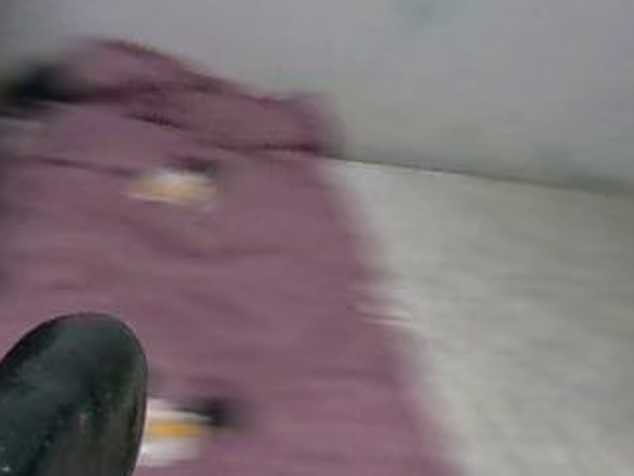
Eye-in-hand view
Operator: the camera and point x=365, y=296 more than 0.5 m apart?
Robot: Yes.
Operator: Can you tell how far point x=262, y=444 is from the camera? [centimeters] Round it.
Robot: ~64 cm.
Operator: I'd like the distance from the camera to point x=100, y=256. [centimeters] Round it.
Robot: ~86 cm.
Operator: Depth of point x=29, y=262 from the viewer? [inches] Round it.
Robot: ~33 in.
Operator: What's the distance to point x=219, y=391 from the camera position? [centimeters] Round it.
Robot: ~70 cm.
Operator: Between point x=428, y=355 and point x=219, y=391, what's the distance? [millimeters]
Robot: ~254 mm.
